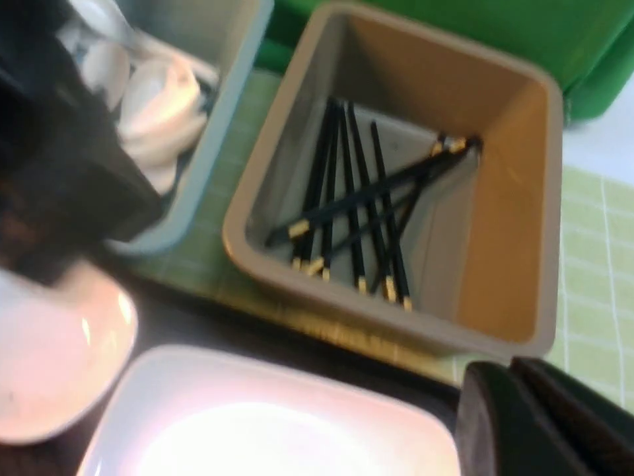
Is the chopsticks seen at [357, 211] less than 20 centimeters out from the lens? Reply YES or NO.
NO.
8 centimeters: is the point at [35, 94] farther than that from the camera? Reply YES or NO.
YES.
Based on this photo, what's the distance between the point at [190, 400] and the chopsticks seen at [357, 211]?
22.3 centimeters.
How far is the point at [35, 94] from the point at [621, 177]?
60.5 centimeters.
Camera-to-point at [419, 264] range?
51.8 centimeters.
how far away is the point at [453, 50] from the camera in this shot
54.5 centimeters.
